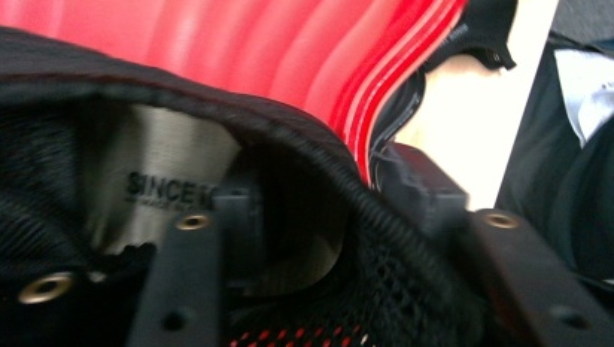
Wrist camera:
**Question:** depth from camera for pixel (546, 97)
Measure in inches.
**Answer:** 18.4 inches

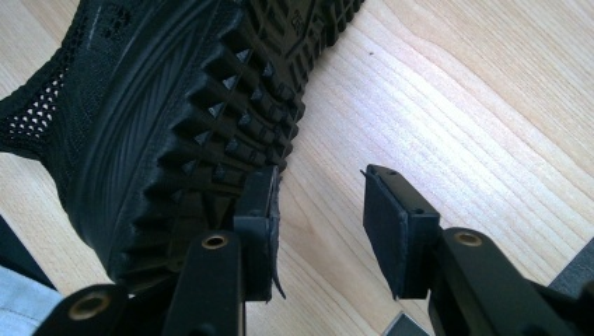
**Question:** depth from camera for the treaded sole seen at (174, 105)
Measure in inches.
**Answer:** 3.3 inches

